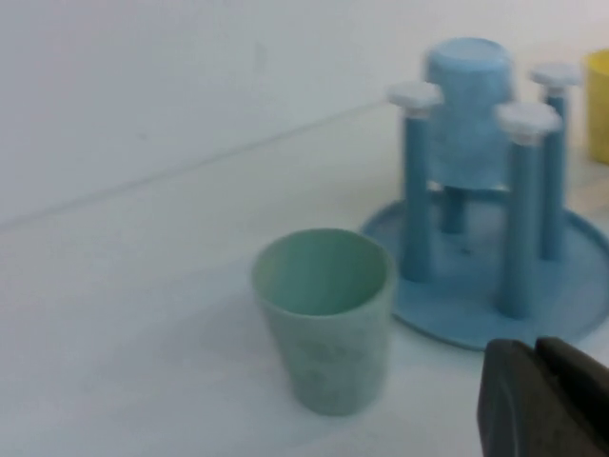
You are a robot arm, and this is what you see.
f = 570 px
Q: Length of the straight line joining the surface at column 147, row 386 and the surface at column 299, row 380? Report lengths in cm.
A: 10.9 centimeters.
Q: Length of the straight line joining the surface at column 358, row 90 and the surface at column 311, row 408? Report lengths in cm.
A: 46.6 centimeters.
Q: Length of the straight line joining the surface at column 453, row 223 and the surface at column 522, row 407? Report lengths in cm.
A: 39.7 centimeters.
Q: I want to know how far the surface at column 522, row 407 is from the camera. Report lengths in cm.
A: 8.5 centimeters.
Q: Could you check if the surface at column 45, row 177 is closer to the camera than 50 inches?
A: Yes.
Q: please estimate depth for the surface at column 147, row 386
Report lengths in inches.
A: 14.5 inches.
